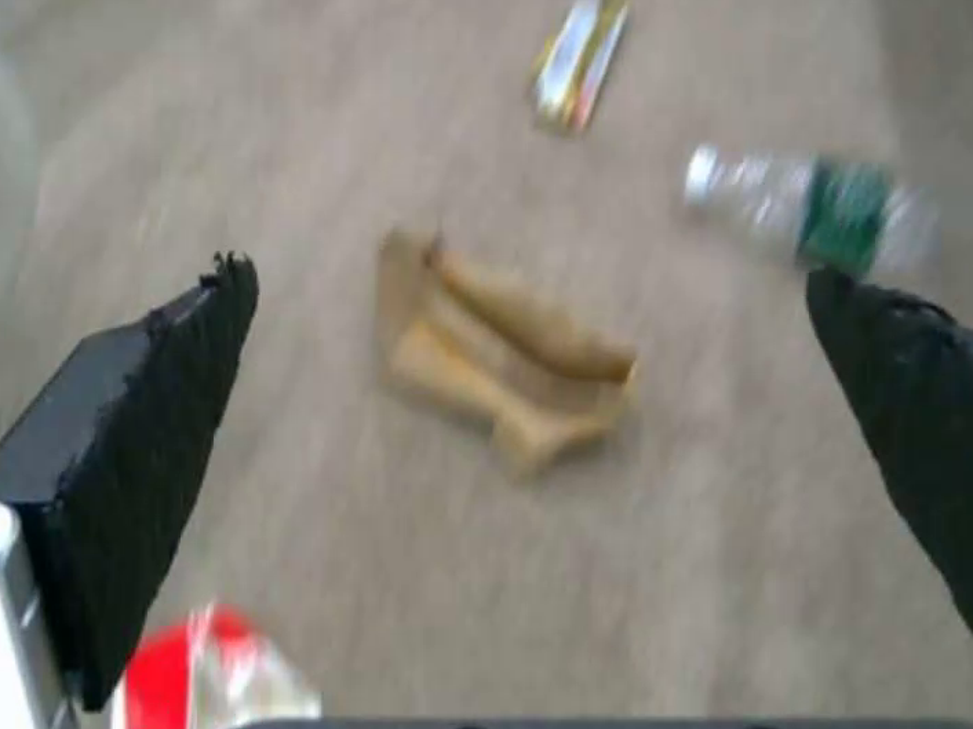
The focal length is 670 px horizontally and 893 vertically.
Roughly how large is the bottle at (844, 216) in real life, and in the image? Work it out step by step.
Physical size ≈ 21.3 cm
Opposite edges: (684, 184), (933, 234)
Size in pixels = sqrt((933 - 684)^2 + (234 - 184)^2) = 254 px
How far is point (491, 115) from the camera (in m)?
0.672
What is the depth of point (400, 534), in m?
0.408
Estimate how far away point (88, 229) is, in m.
0.579
